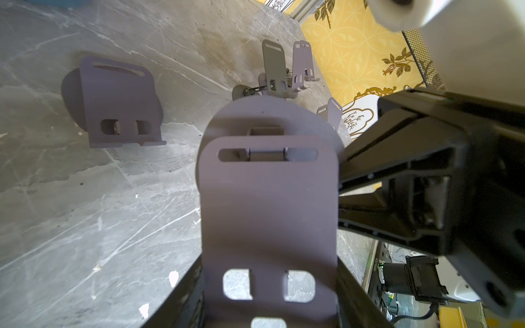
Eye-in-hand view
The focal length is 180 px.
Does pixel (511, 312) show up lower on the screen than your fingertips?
Yes.
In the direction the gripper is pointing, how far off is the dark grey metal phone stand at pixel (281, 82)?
26.4 cm more.
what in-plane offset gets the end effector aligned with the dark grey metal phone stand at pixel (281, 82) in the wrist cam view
It needs 3.0 cm to the right and 5.7 cm up.
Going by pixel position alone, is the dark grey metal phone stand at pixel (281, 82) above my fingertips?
Yes.
